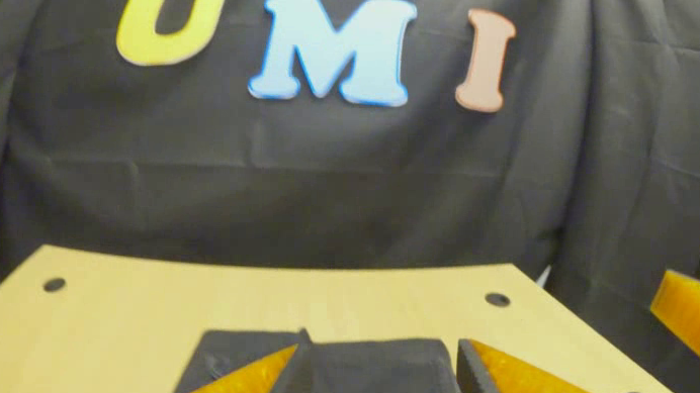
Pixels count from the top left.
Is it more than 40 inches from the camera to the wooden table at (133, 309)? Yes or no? No
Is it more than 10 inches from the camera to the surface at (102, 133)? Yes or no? Yes
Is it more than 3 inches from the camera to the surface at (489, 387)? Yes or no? Yes
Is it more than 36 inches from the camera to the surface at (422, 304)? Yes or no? No
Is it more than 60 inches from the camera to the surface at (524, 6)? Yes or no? No
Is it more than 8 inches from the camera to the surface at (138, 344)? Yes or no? Yes
